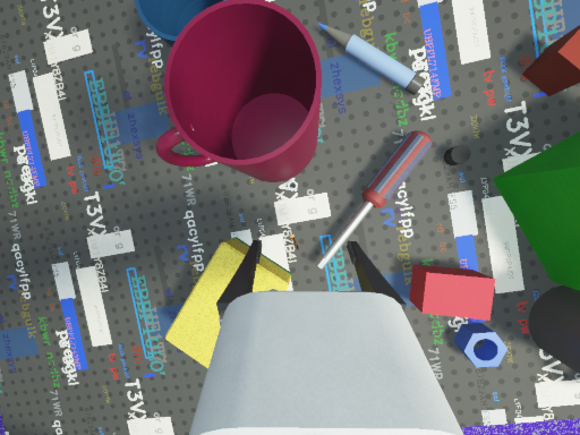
Where along the depth axis is the mug located at x=244, y=91, counting from the camera?

about 21.2 cm

What's the camera's distance to the marker located at x=377, y=60?

about 20.9 cm

Which has more distance from the camera: the cube located at x=557, y=65 or the nut located at x=486, y=350?

the nut

What depth would a depth sensor at the camera report for the block located at x=452, y=291?

about 20.1 cm

Please report the distance between the lens and the cap located at x=457, y=155.

about 20.9 cm

Say which is nearer to the lens: point x=25, y=198 or the sponge located at x=201, y=304.

the sponge located at x=201, y=304

From where this photo was taken, how far away is the screwdriver located at x=384, y=185?

about 20.6 cm

